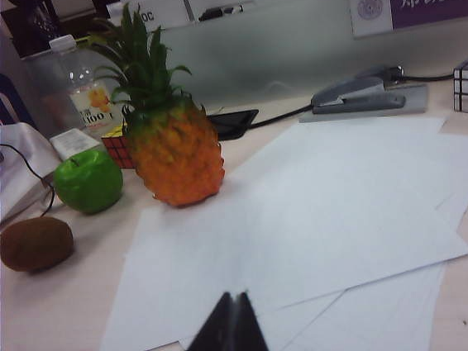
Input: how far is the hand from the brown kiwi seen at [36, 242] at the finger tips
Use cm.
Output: roughly 37.5 centimetres
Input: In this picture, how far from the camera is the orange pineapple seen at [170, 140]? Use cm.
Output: roughly 39.9 centimetres
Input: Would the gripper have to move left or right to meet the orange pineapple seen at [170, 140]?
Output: left
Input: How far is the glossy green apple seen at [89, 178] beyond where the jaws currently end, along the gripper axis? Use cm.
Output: roughly 30.8 centimetres
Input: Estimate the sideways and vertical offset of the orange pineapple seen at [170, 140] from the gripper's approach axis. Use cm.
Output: 10.2 centimetres to the left, 11.7 centimetres down
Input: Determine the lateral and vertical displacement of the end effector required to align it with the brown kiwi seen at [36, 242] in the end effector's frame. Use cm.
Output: 23.4 centimetres to the left, 20.0 centimetres down
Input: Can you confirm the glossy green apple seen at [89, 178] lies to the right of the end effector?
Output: nope
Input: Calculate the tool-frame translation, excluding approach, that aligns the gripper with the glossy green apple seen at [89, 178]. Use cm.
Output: 21.7 centimetres to the left, 18.7 centimetres down
